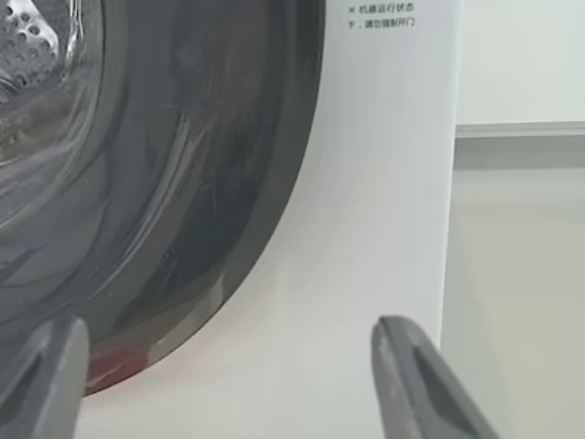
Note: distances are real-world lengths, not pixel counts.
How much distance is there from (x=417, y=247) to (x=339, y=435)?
0.150m

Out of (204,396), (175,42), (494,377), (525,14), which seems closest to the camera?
(175,42)

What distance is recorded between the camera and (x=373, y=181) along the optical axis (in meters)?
0.376

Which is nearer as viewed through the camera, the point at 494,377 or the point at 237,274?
the point at 237,274

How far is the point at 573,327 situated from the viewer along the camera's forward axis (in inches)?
31.05

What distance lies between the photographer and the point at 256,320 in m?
0.421

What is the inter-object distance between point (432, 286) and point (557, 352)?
0.413m

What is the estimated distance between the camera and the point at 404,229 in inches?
15.33

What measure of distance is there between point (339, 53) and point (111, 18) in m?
0.102

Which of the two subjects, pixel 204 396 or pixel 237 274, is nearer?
pixel 237 274

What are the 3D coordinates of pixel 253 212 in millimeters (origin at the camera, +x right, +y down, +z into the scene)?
(-19, -3, 357)

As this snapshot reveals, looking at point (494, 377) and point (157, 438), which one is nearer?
point (157, 438)

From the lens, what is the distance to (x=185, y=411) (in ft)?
1.516

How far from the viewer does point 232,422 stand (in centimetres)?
46.5

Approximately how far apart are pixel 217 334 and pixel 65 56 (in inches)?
6.80

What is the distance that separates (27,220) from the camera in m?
0.385

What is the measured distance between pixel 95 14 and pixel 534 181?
0.859m

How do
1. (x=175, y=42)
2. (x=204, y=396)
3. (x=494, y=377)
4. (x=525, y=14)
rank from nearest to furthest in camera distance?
1. (x=175, y=42)
2. (x=204, y=396)
3. (x=494, y=377)
4. (x=525, y=14)

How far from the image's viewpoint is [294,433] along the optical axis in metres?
0.469

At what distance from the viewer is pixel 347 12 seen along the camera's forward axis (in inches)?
13.09

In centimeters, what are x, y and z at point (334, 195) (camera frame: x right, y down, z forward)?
(2.1, -1.2, 37.9)

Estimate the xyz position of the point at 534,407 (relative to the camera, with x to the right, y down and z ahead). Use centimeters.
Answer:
(23.2, 18.0, 69.4)

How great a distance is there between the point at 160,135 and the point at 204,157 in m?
0.023
